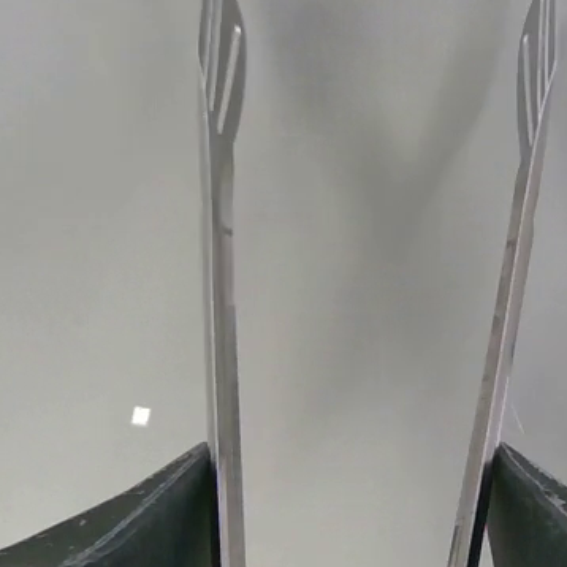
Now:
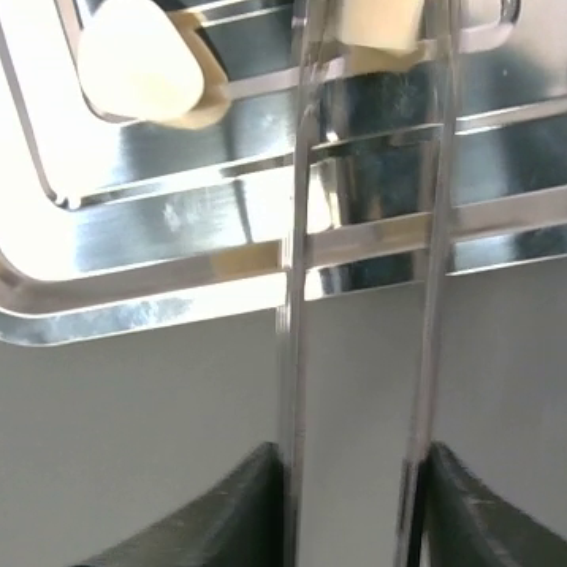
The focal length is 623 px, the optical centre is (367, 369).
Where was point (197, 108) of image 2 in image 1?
out of view
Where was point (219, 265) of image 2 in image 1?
out of view
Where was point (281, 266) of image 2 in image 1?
out of view
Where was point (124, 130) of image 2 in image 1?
out of view
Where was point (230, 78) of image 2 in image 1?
out of view
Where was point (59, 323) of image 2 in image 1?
out of view
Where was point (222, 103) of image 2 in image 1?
out of view
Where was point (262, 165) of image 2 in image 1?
out of view
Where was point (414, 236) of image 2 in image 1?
out of view
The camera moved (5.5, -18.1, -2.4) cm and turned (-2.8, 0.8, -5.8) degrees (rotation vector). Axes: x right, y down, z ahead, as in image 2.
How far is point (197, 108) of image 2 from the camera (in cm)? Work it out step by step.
In image 1: out of view, so can't triangulate
Depth by eye ~ 18.8 cm
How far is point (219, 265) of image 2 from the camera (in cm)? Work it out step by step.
In image 1: out of view, so can't triangulate
Depth by eye ~ 20.0 cm
